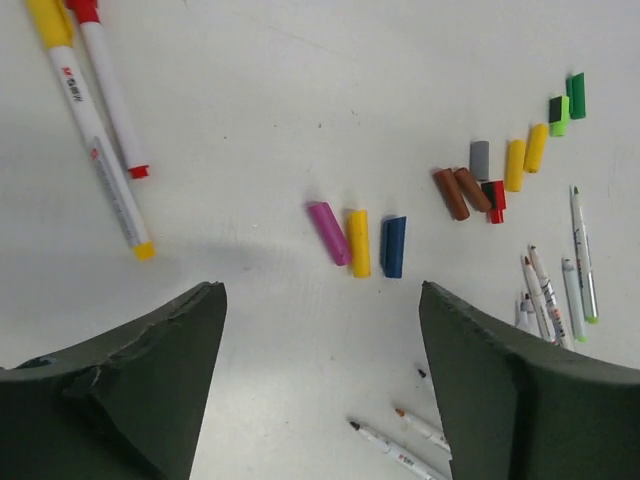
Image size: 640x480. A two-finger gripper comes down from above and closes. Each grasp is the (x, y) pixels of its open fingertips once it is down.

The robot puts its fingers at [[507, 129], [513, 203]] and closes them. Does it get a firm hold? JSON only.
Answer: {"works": true}

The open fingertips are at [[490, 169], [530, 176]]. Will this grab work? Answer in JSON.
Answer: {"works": false, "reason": "blocked"}

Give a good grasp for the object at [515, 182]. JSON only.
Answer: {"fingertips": [[510, 125], [511, 207]]}

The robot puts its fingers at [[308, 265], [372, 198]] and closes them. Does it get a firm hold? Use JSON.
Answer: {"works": true}

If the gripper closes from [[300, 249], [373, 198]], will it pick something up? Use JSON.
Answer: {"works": true}

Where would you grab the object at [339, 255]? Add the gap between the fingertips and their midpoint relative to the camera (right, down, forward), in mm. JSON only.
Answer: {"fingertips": [[307, 249], [373, 226]], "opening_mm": 50, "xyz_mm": [14, -4, 246]}

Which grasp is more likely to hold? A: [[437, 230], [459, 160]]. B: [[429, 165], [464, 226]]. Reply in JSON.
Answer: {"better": "B", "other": "slips"}

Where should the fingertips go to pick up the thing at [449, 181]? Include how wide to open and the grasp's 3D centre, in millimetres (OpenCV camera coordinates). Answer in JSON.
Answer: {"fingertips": [[428, 154], [467, 233]], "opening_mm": 69, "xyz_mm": [95, -36, 291]}

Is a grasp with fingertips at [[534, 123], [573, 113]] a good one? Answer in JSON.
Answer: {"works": false, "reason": "blocked"}

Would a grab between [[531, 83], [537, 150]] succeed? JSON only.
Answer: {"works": false, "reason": "misses"}

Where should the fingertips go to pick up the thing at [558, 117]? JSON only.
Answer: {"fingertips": [[551, 85], [557, 150]]}

